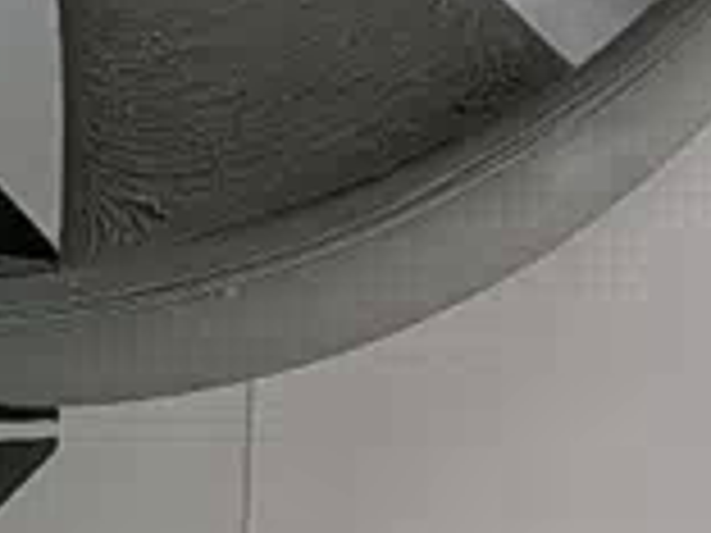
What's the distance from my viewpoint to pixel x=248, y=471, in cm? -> 41.3
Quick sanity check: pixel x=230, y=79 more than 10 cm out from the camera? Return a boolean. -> true
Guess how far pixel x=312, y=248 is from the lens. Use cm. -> 11.5
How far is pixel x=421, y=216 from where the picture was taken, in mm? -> 116
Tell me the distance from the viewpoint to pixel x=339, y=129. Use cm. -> 13.7
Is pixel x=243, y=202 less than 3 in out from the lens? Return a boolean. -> false
